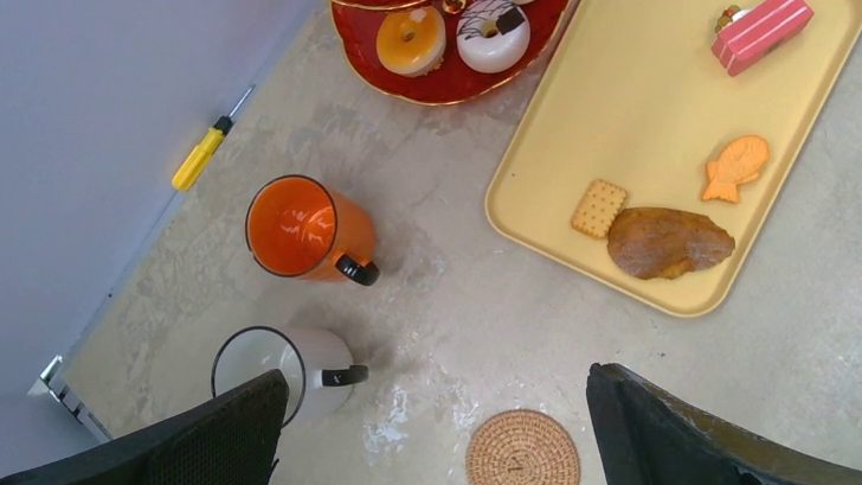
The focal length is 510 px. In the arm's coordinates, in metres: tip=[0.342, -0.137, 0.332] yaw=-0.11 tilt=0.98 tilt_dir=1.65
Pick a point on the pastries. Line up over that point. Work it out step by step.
Pastries: at (663, 241)
Going straight down, the gripper lands at: (554, 360)
Gap right in the picture ≈ 0.093 m
Gap up in the picture ≈ 0.098 m
Picture right, in the arm's axes = (cos(yaw), sin(yaw)) = (cos(-0.11), sin(-0.11)) = (0.994, -0.110)
Picture up, in the arm's axes = (-sin(yaw), cos(yaw)) = (0.110, 0.994)
Move = gap right · picture right + gap up · picture up = 0.093 · (0.994, -0.110) + 0.098 · (0.110, 0.994) = (0.103, 0.087) m
Target = tip + move = (0.342, -0.137) + (0.103, 0.087) = (0.445, -0.050) m
Distance to move = √(0.103² + 0.087²) = 0.135 m
Lined up before moving (within 0.02 m)? 0.135 ≥ 0.02, so no
